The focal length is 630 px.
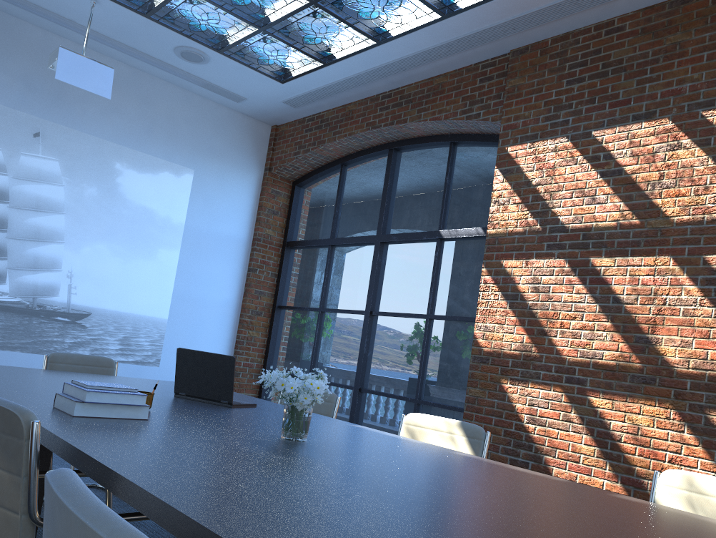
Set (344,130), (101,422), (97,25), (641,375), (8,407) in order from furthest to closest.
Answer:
(344,130) > (97,25) > (641,375) > (101,422) > (8,407)

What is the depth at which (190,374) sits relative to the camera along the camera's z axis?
11.6 feet

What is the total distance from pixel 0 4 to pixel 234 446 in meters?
5.87

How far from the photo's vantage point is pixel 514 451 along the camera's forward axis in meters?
4.71

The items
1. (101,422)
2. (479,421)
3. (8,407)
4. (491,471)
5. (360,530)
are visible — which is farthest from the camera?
(479,421)

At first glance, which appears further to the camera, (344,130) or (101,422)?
(344,130)

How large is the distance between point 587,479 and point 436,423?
147cm

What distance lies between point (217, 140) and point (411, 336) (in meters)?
3.49

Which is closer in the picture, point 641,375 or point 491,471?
point 491,471

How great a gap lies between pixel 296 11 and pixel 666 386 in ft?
13.5

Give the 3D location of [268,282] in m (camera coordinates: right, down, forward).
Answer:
(-1.16, 0.18, 8.16)

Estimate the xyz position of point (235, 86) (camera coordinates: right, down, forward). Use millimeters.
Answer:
(-1385, -2052, 7253)

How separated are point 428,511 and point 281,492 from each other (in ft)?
1.26

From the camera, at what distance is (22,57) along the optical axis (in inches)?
252

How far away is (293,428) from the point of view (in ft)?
8.30

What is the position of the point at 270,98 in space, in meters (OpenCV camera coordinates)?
(-1.01, -1.97, 7.43)

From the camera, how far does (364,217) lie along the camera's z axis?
732 cm

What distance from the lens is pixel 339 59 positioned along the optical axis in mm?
6239

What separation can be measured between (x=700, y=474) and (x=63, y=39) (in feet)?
22.5

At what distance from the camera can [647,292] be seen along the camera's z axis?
4.23 metres

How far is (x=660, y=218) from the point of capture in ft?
14.0

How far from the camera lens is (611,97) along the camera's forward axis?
474 cm

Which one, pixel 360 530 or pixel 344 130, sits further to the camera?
pixel 344 130
